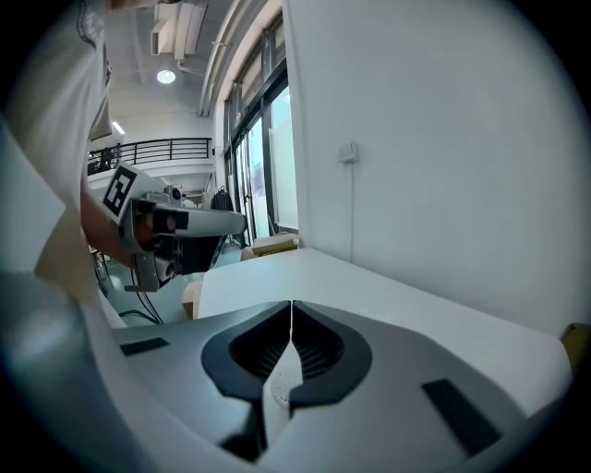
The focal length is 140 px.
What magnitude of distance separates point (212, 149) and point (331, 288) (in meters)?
4.764

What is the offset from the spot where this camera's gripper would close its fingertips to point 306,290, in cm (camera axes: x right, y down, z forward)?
(3.6, 12.4, 31.5)

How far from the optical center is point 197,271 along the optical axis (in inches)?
6.58

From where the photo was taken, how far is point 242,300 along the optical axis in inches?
15.06

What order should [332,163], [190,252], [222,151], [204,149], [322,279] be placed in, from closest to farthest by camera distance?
[190,252]
[322,279]
[332,163]
[222,151]
[204,149]

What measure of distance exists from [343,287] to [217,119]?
5.004 metres

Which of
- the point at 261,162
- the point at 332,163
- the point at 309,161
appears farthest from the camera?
the point at 261,162

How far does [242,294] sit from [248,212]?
2.162 meters

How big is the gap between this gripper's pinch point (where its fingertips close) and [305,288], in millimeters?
347

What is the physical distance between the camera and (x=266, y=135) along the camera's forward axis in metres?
1.544

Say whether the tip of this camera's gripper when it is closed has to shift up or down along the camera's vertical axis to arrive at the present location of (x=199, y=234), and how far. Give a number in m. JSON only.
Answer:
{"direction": "up", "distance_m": 0.053}

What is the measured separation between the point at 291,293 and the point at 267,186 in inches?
61.41

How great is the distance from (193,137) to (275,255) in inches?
211.67

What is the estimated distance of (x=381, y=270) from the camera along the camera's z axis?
20.86 inches

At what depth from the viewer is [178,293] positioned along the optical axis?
4.860 feet

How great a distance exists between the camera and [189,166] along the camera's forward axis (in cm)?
355.4

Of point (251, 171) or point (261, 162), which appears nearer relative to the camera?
point (261, 162)

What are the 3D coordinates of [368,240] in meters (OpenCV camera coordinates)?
(0.312, 0.027, 0.563)

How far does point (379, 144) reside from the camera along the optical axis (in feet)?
1.429

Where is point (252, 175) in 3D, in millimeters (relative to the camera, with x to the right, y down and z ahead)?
(-720, -969, 2115)

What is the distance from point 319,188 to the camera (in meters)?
0.721

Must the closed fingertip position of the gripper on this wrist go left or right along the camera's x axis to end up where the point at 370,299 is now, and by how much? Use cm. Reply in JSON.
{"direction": "right", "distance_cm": 21.2}

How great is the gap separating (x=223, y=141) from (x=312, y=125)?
3.967m

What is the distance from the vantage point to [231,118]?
2.778 m

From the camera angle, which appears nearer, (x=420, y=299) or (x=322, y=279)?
(x=420, y=299)

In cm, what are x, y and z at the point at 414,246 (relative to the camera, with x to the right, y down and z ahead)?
(42.2, 4.2, 41.4)

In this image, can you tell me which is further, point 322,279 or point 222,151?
point 222,151
